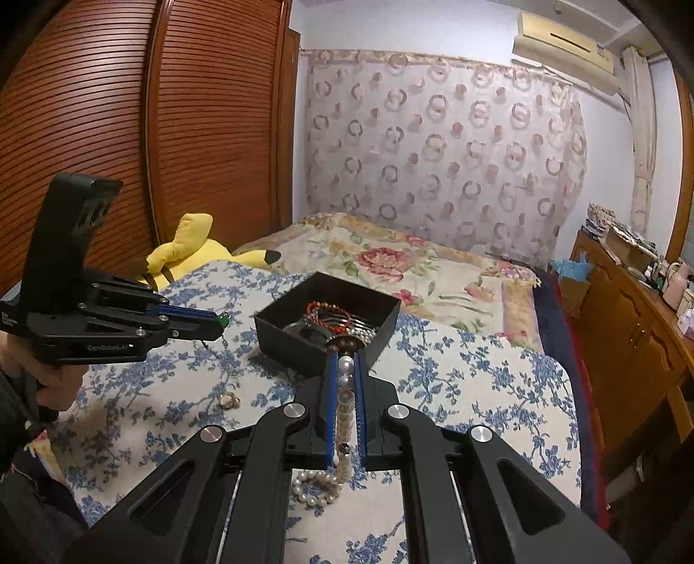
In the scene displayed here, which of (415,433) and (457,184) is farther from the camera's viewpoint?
(457,184)

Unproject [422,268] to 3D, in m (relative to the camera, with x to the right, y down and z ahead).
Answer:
(0.341, -0.107, 1.157)

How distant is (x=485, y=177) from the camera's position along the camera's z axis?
5.451ft

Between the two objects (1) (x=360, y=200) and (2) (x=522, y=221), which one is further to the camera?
(1) (x=360, y=200)

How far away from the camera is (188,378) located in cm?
26.5

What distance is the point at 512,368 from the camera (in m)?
0.30

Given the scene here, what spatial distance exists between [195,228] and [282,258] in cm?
42.9

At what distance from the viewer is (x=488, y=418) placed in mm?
240

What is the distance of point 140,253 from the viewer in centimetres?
75.9

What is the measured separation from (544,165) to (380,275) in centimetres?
158.8

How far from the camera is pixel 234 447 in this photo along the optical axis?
6.4 cm

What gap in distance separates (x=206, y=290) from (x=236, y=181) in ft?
2.82

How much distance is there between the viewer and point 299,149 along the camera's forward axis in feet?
6.91

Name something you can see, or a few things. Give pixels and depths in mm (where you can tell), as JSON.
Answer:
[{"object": "cloth", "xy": [317, 486], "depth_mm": 183}, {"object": "floral bedspread", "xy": [391, 260], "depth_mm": 1204}, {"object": "yellow plush toy", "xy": [195, 252], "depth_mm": 689}, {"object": "white pearl necklace", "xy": [345, 391]}]

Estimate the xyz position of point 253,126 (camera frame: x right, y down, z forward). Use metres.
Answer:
(-0.435, -0.787, 1.030)

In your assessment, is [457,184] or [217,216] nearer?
[217,216]

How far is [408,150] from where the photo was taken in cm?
180.9

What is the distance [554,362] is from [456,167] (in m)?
1.84
